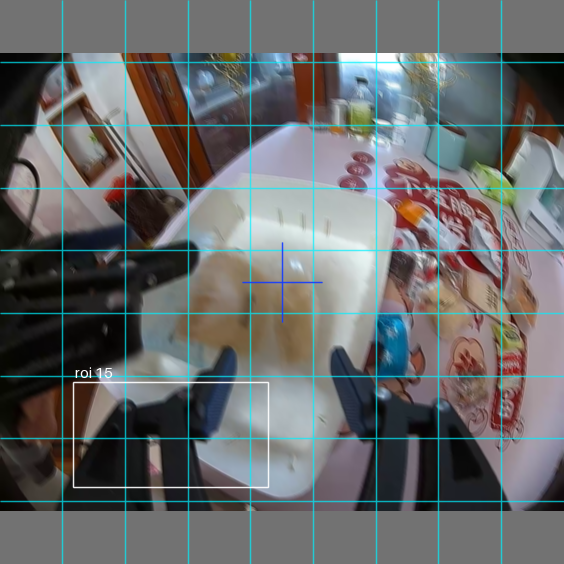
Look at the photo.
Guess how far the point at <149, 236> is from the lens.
115 centimetres
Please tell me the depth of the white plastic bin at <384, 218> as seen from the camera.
23 centimetres
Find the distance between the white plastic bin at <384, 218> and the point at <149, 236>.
137 centimetres
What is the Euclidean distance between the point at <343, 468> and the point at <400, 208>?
40 centimetres
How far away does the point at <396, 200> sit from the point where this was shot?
34 centimetres
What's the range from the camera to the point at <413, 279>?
26 centimetres
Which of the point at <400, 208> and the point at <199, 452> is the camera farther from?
The point at <400, 208>
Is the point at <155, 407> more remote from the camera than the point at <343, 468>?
No
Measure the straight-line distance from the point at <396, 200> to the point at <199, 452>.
47 centimetres
